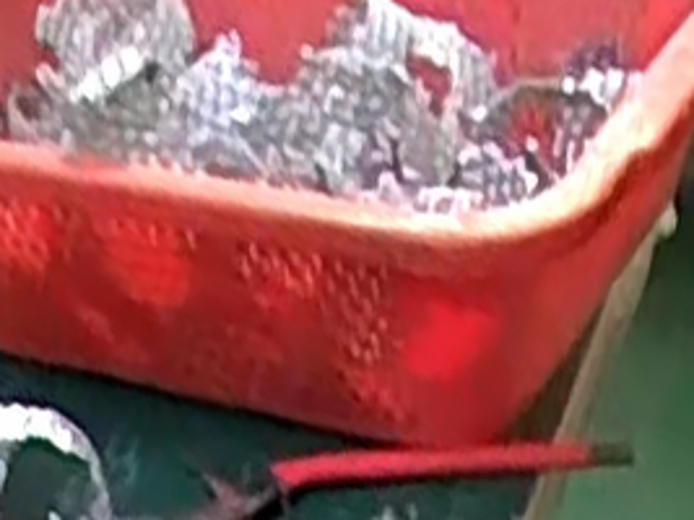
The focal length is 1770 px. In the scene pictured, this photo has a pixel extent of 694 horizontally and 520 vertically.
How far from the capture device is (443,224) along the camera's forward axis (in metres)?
0.458

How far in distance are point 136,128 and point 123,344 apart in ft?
0.222

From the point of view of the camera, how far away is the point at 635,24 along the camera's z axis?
0.637 meters

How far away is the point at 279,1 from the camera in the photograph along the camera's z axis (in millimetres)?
672

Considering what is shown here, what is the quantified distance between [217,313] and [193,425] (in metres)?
0.046

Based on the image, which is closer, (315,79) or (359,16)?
(315,79)

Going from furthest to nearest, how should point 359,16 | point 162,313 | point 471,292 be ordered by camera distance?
point 359,16
point 162,313
point 471,292

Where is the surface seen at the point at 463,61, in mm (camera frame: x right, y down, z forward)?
(41, -69, 632)

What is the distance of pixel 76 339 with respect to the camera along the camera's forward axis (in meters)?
0.566

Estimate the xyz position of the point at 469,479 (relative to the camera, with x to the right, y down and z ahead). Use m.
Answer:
(0.036, 0.065, 0.525)

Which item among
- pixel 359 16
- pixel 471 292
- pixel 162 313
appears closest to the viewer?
pixel 471 292

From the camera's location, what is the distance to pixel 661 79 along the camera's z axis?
20.75 inches

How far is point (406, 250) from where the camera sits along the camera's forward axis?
0.458 m

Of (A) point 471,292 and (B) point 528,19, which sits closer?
(A) point 471,292

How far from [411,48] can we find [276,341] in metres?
0.150

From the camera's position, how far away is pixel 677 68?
0.522m

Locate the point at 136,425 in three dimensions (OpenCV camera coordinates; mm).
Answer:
(-67, 52, 556)

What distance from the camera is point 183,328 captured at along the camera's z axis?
0.533 m

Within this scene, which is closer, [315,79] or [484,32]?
[315,79]

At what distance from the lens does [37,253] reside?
0.538 m

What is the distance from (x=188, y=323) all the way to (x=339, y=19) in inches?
6.39

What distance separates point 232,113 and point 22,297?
9.0 cm

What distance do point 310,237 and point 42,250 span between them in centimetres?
10.4
